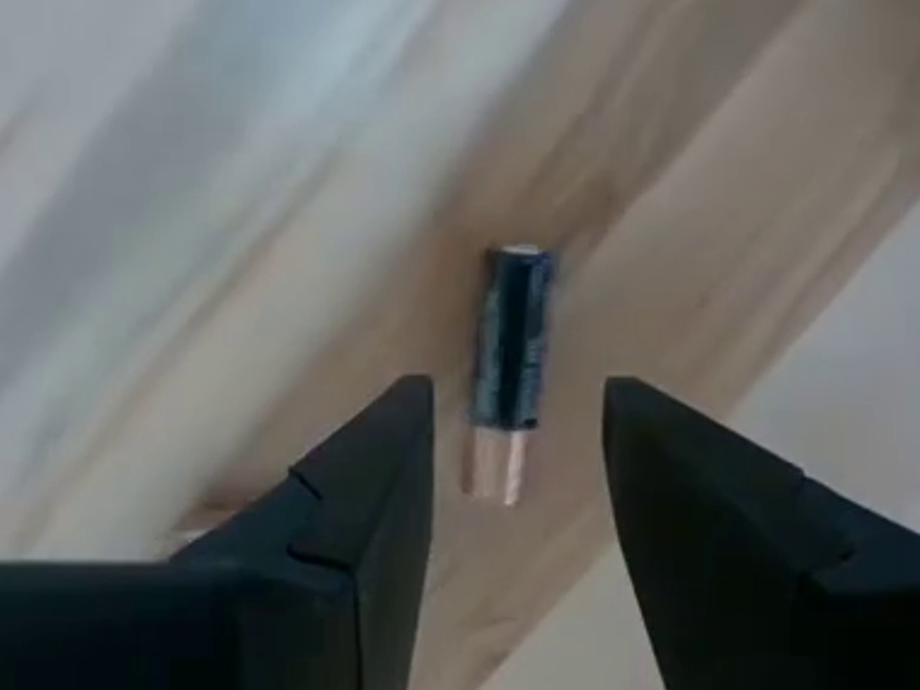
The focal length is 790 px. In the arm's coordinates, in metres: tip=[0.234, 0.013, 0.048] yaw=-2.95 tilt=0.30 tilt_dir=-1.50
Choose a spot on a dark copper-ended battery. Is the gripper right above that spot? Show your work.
Dark copper-ended battery: at (514, 318)
Going straight down, the gripper lands at: (493, 374)
Gap right in the image ≈ 0.004 m
Gap up in the image ≈ 0.011 m
Image right, in the arm's axes = (cos(yaw), sin(yaw)) = (cos(-2.95), sin(-2.95)) = (-0.982, -0.190)
Image up, in the arm's axes = (-sin(yaw), cos(yaw)) = (0.190, -0.982)
Move = gap right * image right + gap up * image up = 0.004 * (-0.982, -0.190) + 0.011 * (0.190, -0.982) = (-0.002, -0.012) m
Goal = tip + move = (0.234, 0.013) + (-0.002, -0.012) = (0.232, 0.001) m
Length of the move = sqrt((-0.002)^2 + (-0.012)^2) = 0.012 m
Lined up (within 0.02 m)? 0.012 < 0.02, so yes
